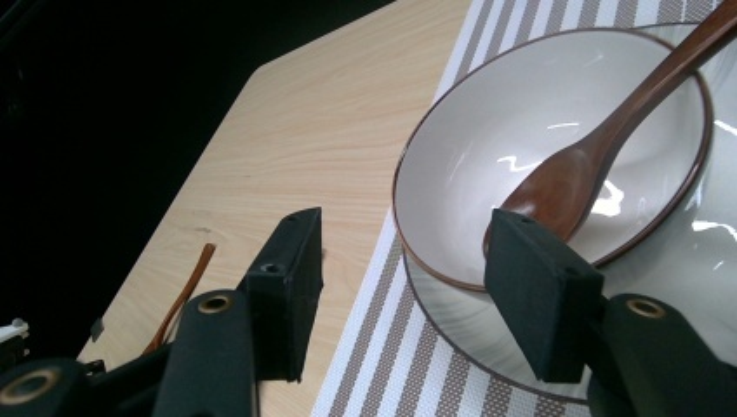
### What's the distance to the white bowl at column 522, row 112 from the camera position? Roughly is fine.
Depth: 0.18 metres.

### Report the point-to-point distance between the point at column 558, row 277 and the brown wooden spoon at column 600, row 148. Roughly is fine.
~0.09 metres

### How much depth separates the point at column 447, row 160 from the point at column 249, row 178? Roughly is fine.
0.29 metres behind.

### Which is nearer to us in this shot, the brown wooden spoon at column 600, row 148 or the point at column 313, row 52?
That would be the brown wooden spoon at column 600, row 148.

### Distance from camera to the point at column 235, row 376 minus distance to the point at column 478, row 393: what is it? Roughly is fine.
Looks like -0.13 metres.

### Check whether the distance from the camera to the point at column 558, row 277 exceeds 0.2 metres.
No.

